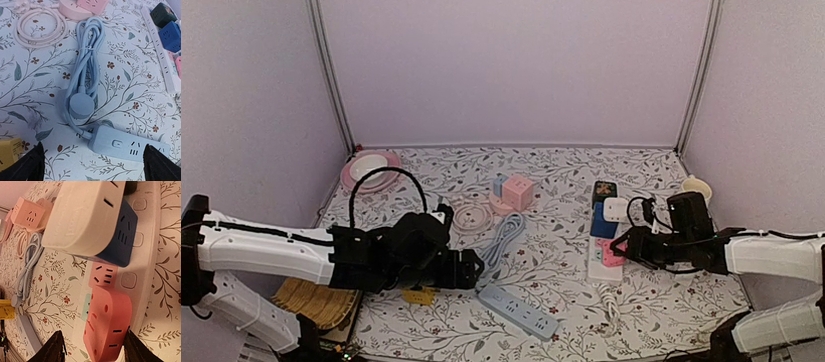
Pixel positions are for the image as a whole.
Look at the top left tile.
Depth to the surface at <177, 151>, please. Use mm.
About 255 mm.

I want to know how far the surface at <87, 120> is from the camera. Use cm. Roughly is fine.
21 cm.

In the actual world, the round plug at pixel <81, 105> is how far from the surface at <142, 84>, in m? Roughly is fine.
approx 0.16 m

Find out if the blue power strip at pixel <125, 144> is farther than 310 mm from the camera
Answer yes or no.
no

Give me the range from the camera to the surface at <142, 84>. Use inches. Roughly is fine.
It's 11 in away.

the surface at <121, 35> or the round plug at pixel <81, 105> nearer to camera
That's the round plug at pixel <81, 105>.

